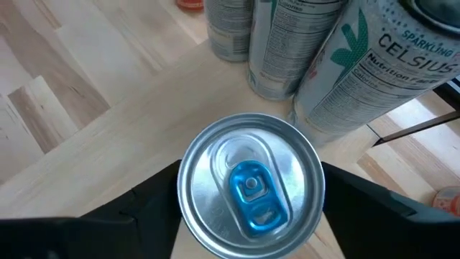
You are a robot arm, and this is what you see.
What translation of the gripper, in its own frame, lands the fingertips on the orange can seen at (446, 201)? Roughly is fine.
20cm to the right, 9cm down and 10cm forward

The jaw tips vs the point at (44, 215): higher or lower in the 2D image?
higher

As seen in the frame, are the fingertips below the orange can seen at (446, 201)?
no

